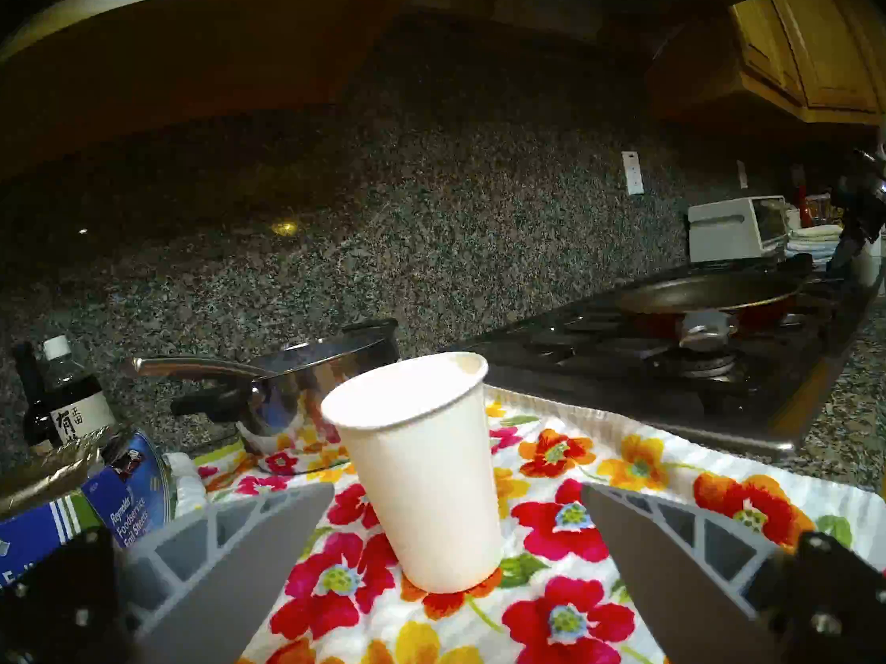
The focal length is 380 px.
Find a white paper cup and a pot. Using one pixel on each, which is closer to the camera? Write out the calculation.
White paper cup: pixel (411, 421), depth ≈ 14.9 cm
Pot: pixel (274, 394), depth ≈ 33.3 cm
Comparison: 14.9 < 33.3
Closer to the camera: white paper cup
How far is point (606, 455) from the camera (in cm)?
28.0
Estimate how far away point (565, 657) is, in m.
0.141
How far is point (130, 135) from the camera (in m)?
0.424
